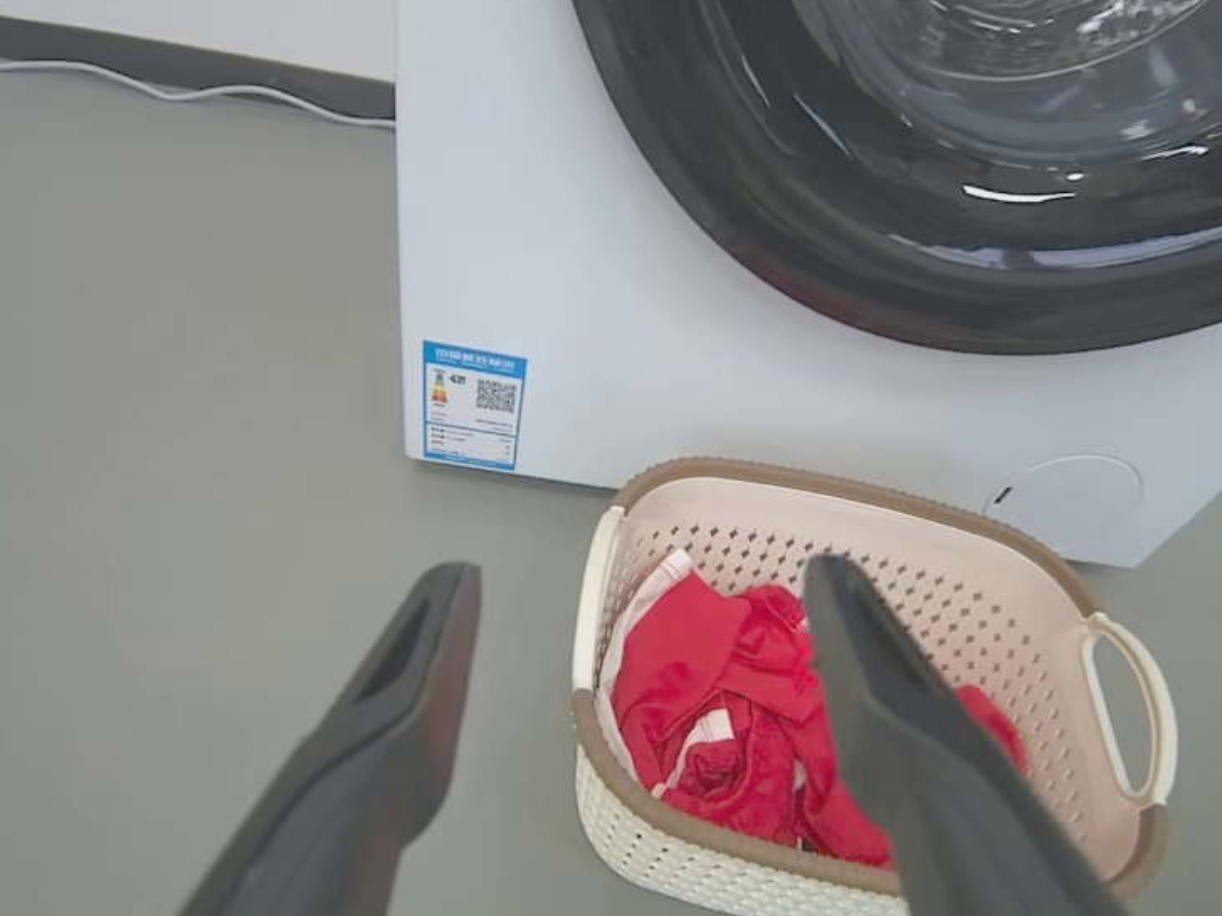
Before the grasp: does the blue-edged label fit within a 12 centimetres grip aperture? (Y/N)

Y

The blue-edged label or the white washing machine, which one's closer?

The white washing machine

